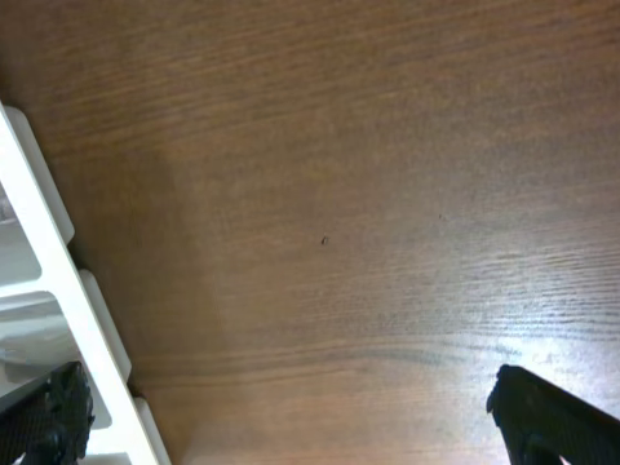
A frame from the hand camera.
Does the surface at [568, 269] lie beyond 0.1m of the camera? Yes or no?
yes
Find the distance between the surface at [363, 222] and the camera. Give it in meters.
~0.248m
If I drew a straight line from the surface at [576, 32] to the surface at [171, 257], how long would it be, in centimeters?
~25.2cm
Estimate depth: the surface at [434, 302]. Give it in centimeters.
~26.2cm
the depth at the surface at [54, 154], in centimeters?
~24.5cm
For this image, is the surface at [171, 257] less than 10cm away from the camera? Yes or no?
no
